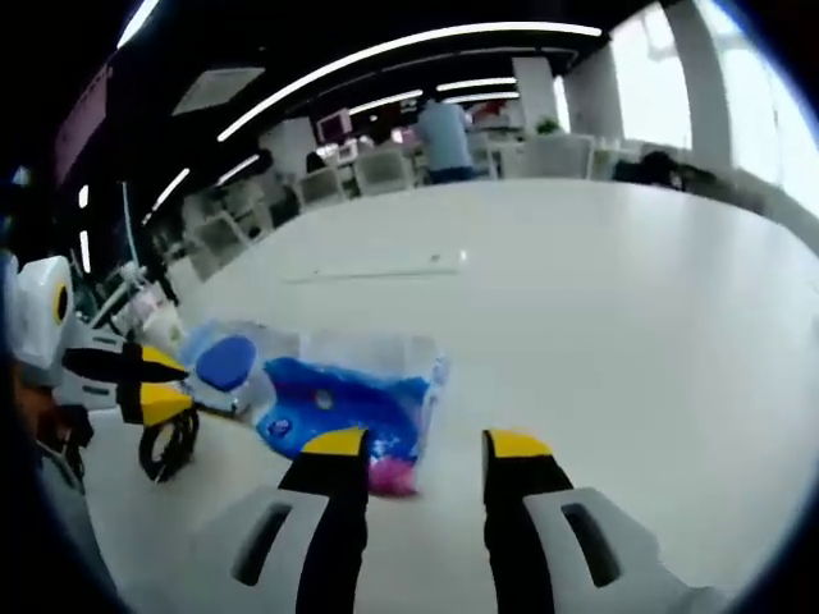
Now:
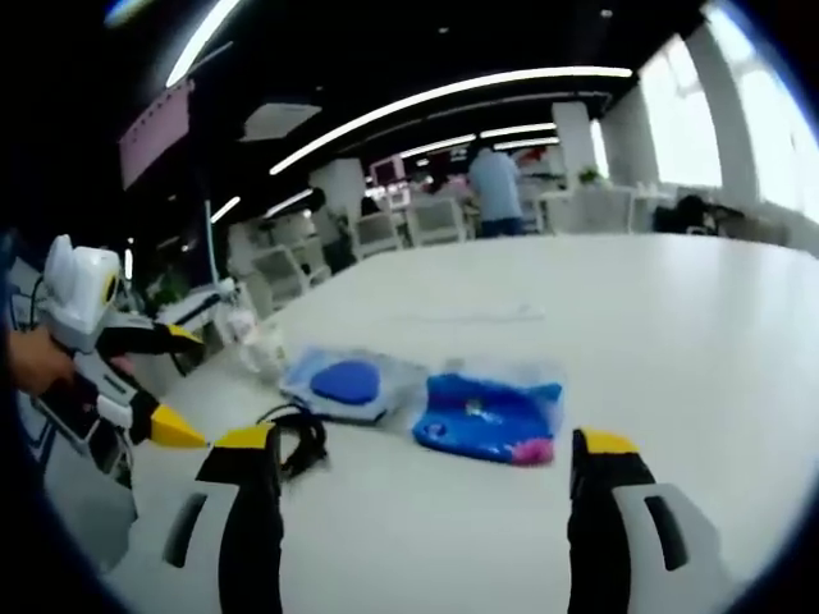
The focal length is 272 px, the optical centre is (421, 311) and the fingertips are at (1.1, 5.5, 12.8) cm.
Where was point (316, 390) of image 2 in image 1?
[199, 374]
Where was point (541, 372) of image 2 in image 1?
[406, 357]
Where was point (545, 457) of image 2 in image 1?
[407, 481]
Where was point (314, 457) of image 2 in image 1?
[187, 455]
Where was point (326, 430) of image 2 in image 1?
[199, 423]
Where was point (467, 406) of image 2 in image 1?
[317, 398]
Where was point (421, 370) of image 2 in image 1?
[291, 345]
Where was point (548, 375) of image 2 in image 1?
[415, 360]
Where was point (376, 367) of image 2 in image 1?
[253, 344]
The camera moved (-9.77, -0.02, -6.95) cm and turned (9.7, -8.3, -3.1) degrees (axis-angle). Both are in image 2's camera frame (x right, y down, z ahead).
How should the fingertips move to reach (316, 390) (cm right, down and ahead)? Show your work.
Match in image 1: (199, 374)
Lens distortion: too large to triangulate
Estimated depth ≈ 33.2 cm
Right of the camera ≈ -13.9 cm
Down from the camera ≈ 10.5 cm
Offset = (right, down, depth) − fingertips = (-13.9, 10.5, 33.2) − (1.1, 5.5, 12.8) = (-15.0, 5.0, 20.4) cm
Would the fingertips close on that exact spot? no
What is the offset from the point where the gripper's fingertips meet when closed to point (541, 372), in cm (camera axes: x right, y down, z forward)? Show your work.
Match in image 1: (406, 357)
Lens distortion: too large to triangulate
Estimated depth ≈ 22.7 cm
Right of the camera ≈ 11.0 cm
Down from the camera ≈ 5.6 cm
Offset = (right, down, depth) − fingertips = (11.0, 5.6, 22.7) − (1.1, 5.5, 12.8) = (9.9, 0.1, 9.9) cm
Would the fingertips close on that exact spot? no
